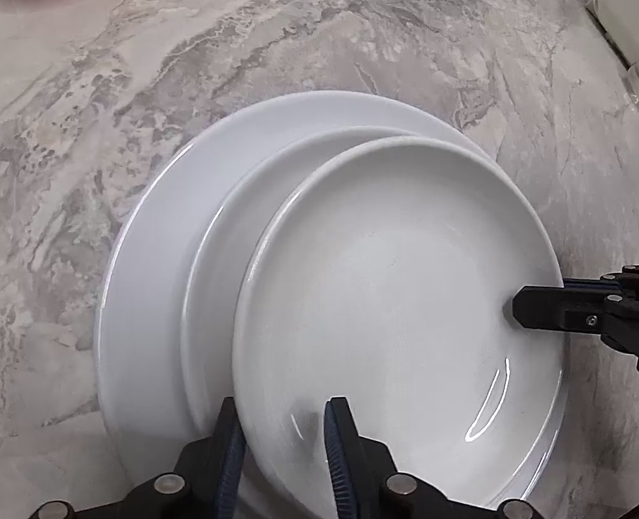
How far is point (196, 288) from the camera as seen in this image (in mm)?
135

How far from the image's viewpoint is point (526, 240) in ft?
0.626

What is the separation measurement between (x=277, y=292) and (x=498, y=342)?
13.2cm

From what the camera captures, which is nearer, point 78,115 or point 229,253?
point 229,253

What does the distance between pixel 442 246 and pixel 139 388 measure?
0.150m

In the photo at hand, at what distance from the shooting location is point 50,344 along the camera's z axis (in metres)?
0.142

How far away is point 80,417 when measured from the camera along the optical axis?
13.9 cm

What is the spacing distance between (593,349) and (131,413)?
32.3 cm

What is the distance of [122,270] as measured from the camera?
137 millimetres

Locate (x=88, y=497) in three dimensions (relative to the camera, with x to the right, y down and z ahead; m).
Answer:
(-0.105, 0.106, 0.129)

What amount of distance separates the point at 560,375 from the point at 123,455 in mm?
227

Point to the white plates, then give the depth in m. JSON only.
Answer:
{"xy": [395, 300], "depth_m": 0.172}

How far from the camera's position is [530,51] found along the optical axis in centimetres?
32.8

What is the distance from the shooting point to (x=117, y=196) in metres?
0.169

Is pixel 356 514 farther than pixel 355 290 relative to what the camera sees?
No

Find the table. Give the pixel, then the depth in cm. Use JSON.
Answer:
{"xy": [44, 174], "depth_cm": 15.9}

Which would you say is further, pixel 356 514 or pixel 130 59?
pixel 130 59

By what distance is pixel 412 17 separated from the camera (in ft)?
0.901

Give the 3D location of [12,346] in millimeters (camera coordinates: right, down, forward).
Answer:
(-142, 35, 135)
